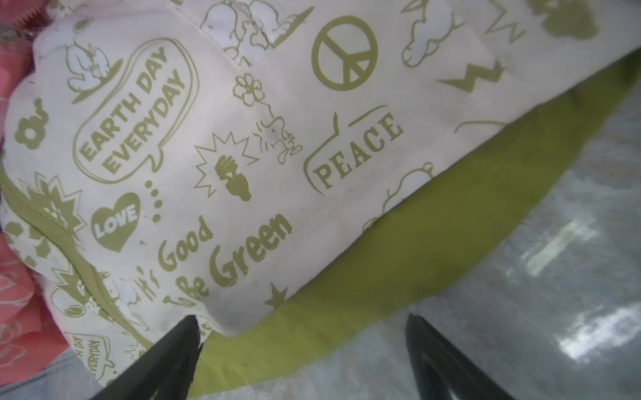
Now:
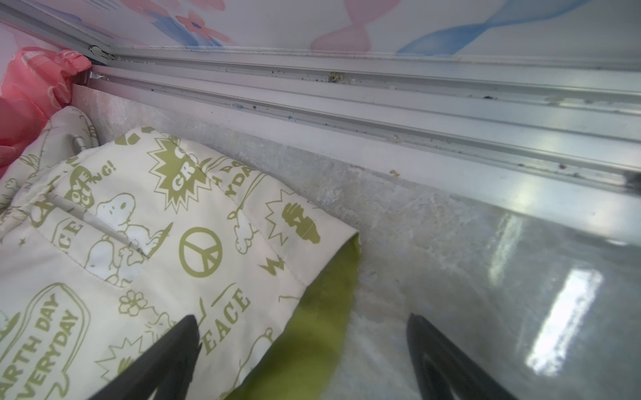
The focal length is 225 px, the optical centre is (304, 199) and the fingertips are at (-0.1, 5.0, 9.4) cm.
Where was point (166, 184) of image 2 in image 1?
out of view
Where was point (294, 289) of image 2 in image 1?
[506, 109]
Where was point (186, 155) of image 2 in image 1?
out of view
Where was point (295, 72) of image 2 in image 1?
out of view
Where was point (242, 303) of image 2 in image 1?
[391, 131]
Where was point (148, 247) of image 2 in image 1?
[274, 33]
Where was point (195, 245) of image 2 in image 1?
[337, 44]
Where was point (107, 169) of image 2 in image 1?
out of view
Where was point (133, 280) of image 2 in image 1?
[253, 64]
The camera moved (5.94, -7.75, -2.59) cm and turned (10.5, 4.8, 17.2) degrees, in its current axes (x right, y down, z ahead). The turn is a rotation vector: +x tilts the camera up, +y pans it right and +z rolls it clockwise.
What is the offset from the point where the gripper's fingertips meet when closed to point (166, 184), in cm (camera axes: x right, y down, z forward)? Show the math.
Match in image 1: out of view, so can't triangulate
Depth by eye ≈ 15.2 cm
Right of the camera = (x − centre x) × depth ÷ focal length = (166 − 304) × 15.2 ÷ 225 = -9.3 cm
Down from the camera = (y − centre y) × depth ÷ focal length = (184 − 199) × 15.2 ÷ 225 = -1.0 cm
From the fingertips = (right, down, depth) − fingertips = (-9.3, -1.0, 15.2) − (-0.1, 5.0, 9.4) = (-9.2, -6.0, 5.8) cm
Between the fingers? no
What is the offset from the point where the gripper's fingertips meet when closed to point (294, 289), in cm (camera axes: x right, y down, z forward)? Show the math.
Match in image 1: (506, 109)
Lens distortion: small
Without the rotation = (506, 109) rotated by (-10.5, -4.8, -17.2) degrees = (438, 112)
Parallax in y = 112 − 289 = -177 px
Pixels from centre = 112 − 199 = -87 px
Depth = (focal length × move down − pixels from centre × move ahead) ÷ parallax = (225 × (-7.75) − (-87) × (-2.59)) ÷ (-177) = (-1743.75 − 225.33) ÷ (-177) = -1969.08 ÷ (-177) = 11.1 cm
Right of the camera ≈ -0.5 cm
Down from the camera ≈ 4.1 cm
From the fingertips = (right, down, depth) − fingertips = (-0.5, 4.1, 11.1) − (-0.1, 5.0, 9.4) = (-0.4, -0.9, 1.7) cm
Between the fingers? no
